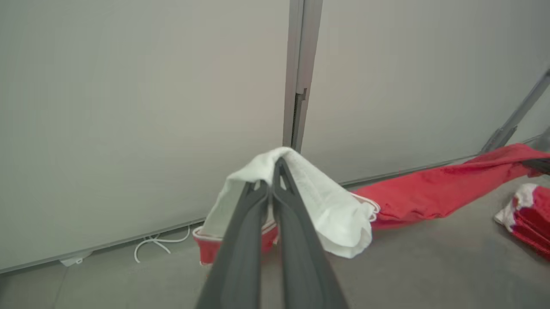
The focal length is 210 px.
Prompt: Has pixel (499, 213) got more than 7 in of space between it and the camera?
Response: Yes.

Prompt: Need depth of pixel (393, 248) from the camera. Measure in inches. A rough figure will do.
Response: About 14 in.

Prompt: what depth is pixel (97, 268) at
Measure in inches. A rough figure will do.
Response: About 13 in.

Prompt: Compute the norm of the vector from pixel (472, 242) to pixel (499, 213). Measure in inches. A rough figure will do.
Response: About 5 in.

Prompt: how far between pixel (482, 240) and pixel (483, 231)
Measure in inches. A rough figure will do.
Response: About 1 in.

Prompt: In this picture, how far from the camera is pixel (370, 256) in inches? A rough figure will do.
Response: About 14 in.

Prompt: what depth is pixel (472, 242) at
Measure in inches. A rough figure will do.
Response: About 14 in.

